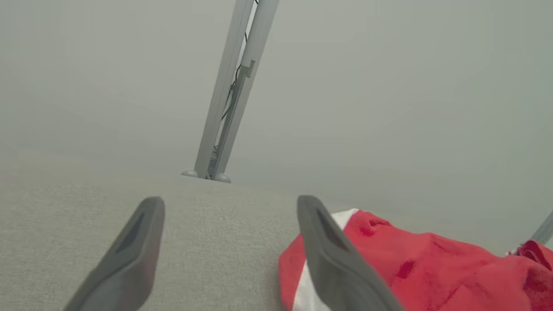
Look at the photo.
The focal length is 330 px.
far object the surface at 5,179 vs the surface at 116,72: the surface at 116,72
less depth (the surface at 405,50 vs the surface at 195,238): the surface at 195,238
the surface at 449,83 camera distance: 793mm
the surface at 440,15 depth (from camera): 726mm
the surface at 449,83 ↔ the surface at 481,74 distance: 77mm
the surface at 195,238 to the surface at 5,179 straight line: 192mm
est. distance the surface at 405,50 to the surface at 116,72: 578mm
